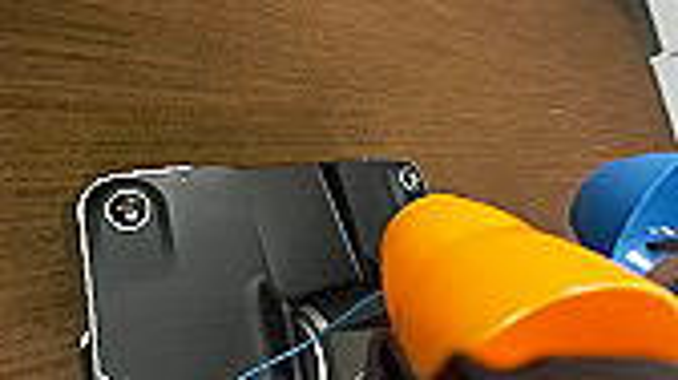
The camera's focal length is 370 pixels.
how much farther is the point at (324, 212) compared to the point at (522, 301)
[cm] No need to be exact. 59
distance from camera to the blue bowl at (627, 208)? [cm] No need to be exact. 29
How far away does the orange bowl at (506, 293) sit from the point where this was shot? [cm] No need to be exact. 11
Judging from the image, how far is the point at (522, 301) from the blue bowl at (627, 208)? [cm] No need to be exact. 26
